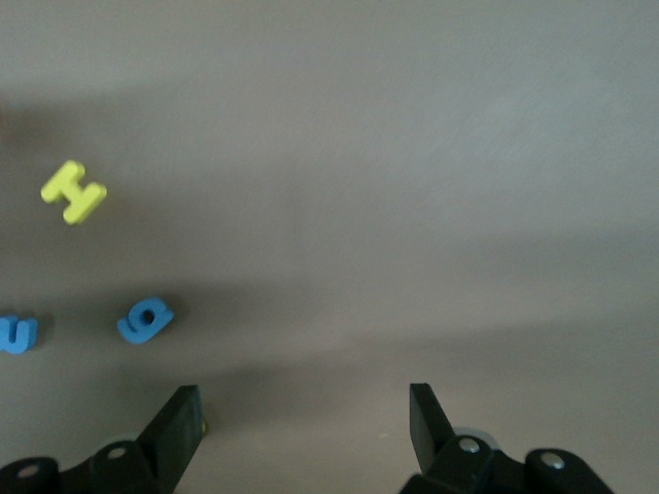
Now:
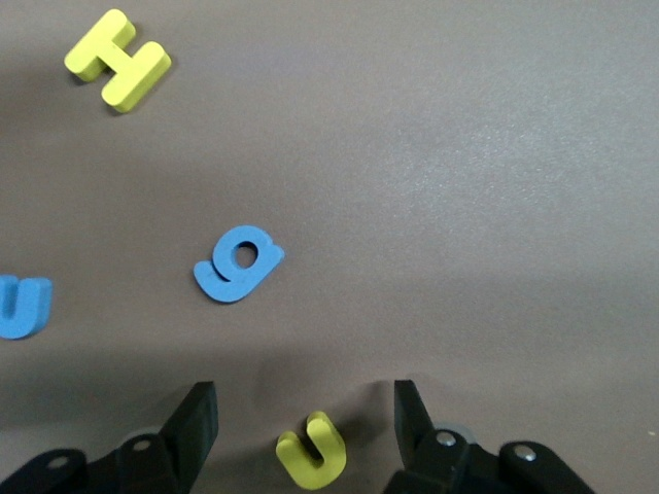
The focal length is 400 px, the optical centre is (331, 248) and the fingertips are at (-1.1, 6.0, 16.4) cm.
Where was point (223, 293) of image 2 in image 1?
[134, 339]
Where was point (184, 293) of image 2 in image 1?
[112, 336]
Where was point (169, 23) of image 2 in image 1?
[107, 163]
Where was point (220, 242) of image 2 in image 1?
[132, 309]
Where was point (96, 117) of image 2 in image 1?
[61, 226]
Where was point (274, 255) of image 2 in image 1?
[165, 317]
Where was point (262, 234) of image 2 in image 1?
[159, 304]
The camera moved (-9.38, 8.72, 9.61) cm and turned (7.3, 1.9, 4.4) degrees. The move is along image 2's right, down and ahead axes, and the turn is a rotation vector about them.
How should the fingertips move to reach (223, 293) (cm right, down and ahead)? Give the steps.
Match in image 1: (134, 339)
Lens distortion: small
Without the rotation = (134, 339) rotated by (-7.3, -1.9, -4.4) degrees = (119, 413)
Disparity in y = 413 − 293 = 120 px
Pixels from centre = 413 − 248 = 165 px
Depth = (focal length × move down − pixels from centre × move ahead) / disparity = (400 × 8.72 − 165 × 9.61) / 120 = (3488 − 1585.65) / 120 = 1902.35 / 120 = 15.9 cm
Right of the camera = (x − centre x) × depth / focal length = (223 − 331) × 15.9 / 400 = -4.3 cm
Down from the camera = (y − centre y) × depth / focal length = (293 − 248) × 15.9 / 400 = 1.8 cm
Offset = (right, down, depth) − fingertips = (-4.3, 1.8, 15.9) − (-1.1, 6.0, 16.4) = (-3.2, -4.2, -0.5) cm
If I closed now, would that point be between the fingertips? no
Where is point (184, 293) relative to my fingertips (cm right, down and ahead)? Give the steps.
Match in image 1: (112, 336)
Lens distortion: small
Without the rotation = (112, 336) rotated by (-7.3, -1.9, -4.4) degrees = (95, 412)
Disparity in y = 412 − 293 = 119 px
Pixels from centre = 412 − 248 = 164 px
Depth = (focal length × move down − pixels from centre × move ahead) / disparity = (400 × 8.72 − 164 × 9.61) / 119 = (3488 − 1576.04) / 119 = 1911.96 / 119 = 16.1 cm
Right of the camera = (x − centre x) × depth / focal length = (184 − 331) × 16.1 / 400 = -5.9 cm
Down from the camera = (y − centre y) × depth / focal length = (293 − 248) × 16.1 / 400 = 1.8 cm
Offset = (right, down, depth) − fingertips = (-5.9, 1.8, 16.1) − (-1.1, 6.0, 16.4) = (-4.8, -4.2, -0.3) cm
If I closed now, would that point be between the fingertips? no
